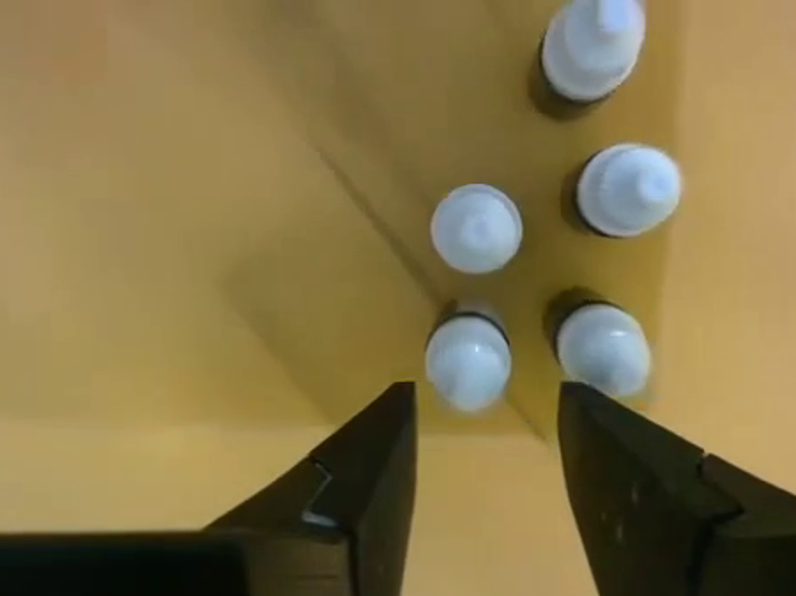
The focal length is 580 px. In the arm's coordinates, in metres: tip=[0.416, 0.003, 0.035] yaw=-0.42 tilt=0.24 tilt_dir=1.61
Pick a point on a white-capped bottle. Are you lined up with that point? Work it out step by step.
White-capped bottle: at (469, 345)
Where the gripper would land: (500, 409)
Error right in the image ≈ -0.006 m
Error up in the image ≈ 0.013 m
Image right, in the arm's axes = (cos(yaw), sin(yaw)) = (cos(-0.42), sin(-0.42)) = (0.913, -0.408)
Image up, in the arm's axes = (-sin(yaw), cos(yaw)) = (0.408, 0.913)
Move = error right * image right + error up * image up = -0.006 * (0.913, -0.408) + 0.013 * (0.408, 0.913) = (0.000, 0.014) m
New position = tip + move = (0.416, 0.003) + (0.000, 0.014) = (0.416, 0.017) m
Length of the move = sqrt(0.000^2 + 0.014^2) = 0.014 m
Lined up (within 0.02 m)? 0.014 < 0.02, so yes
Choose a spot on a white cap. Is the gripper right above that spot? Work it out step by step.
White cap: at (630, 184)
Where the gripper would land: (500, 409)
Error right in the image ≈ 0.022 m
Error up in the image ≈ 0.043 m
Image right, in the arm's axes = (cos(yaw), sin(yaw)) = (cos(-0.42), sin(-0.42)) = (0.913, -0.408)
Image up, in the arm's axes = (-sin(yaw), cos(yaw)) = (0.408, 0.913)
Move = error right * image right + error up * image up = 0.022 * (0.913, -0.408) + 0.043 * (0.408, 0.913) = (0.038, 0.030) m
New position = tip + move = (0.416, 0.003) + (0.038, 0.030) = (0.454, 0.033) m
Length of the move = sqrt(0.038^2 + 0.030^2) = 0.048 m
Lined up (within 0.02 m)? 0.048 >= 0.02, so no
